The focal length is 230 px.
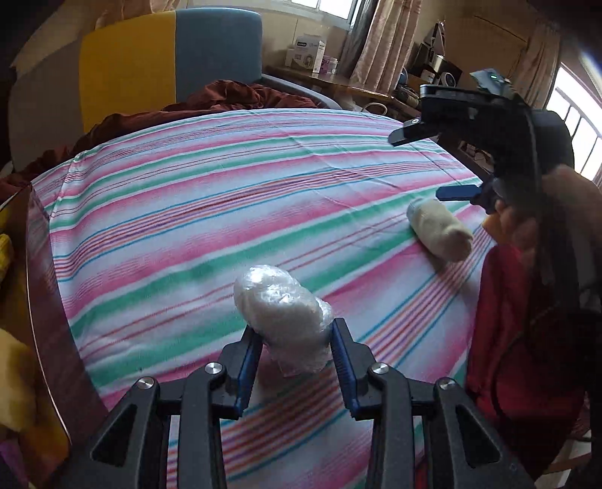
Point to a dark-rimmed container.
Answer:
(41,286)

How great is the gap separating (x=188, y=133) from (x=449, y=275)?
39.4cm

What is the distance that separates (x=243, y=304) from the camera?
0.339ft

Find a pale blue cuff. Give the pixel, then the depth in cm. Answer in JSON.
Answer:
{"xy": [414, 210], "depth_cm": 21.6}

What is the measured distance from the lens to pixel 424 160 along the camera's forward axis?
41.5 cm

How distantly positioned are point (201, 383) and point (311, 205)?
191 mm

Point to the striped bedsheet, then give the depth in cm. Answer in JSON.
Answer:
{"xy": [226, 211], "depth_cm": 19.7}

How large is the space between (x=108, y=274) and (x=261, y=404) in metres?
0.142

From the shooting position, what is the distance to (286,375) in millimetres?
119

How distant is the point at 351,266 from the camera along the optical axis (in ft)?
0.603

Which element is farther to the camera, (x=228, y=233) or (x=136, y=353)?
(x=228, y=233)

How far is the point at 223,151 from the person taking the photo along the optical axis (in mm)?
264

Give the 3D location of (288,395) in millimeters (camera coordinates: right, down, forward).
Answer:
(-4, 75, 116)

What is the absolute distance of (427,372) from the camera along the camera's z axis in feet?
0.444

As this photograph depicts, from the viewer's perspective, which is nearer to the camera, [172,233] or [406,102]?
[172,233]

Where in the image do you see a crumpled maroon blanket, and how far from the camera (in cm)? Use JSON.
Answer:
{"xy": [226, 98], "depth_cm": 46.5}

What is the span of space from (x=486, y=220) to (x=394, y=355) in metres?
0.332

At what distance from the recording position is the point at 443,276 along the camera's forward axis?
0.199 m

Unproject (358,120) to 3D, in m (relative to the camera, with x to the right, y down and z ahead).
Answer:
(0.154, -0.352, 0.478)

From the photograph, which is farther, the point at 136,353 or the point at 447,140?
the point at 447,140

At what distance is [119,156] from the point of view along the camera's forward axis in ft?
0.749
